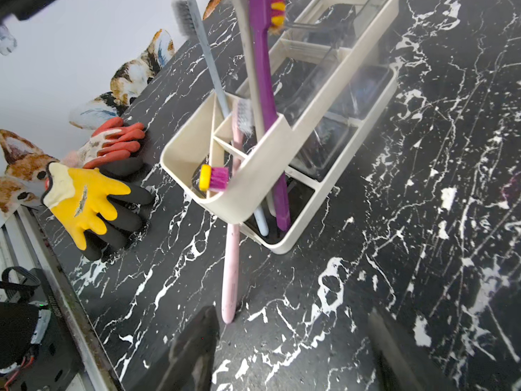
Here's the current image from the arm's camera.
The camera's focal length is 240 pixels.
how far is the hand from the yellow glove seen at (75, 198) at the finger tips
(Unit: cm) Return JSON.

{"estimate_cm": 42.7}

